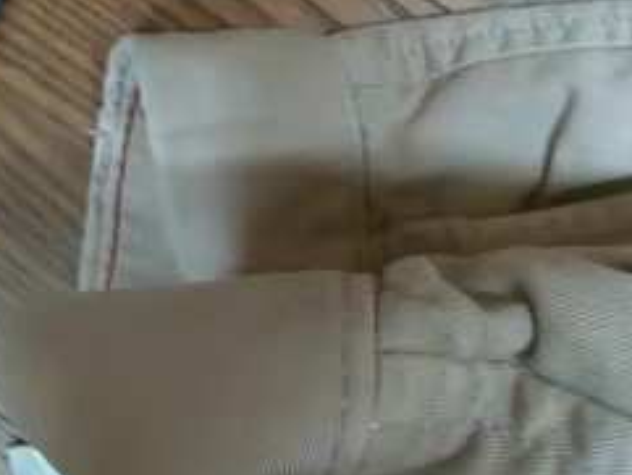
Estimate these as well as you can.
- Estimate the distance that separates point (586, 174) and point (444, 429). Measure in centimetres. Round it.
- approx. 6 centimetres
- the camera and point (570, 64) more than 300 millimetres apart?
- no
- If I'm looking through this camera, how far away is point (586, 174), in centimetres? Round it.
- approx. 18 centimetres
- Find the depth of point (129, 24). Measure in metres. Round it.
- approx. 0.17 metres
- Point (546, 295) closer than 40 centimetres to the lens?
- yes
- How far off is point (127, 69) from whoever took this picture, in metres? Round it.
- approx. 0.17 metres
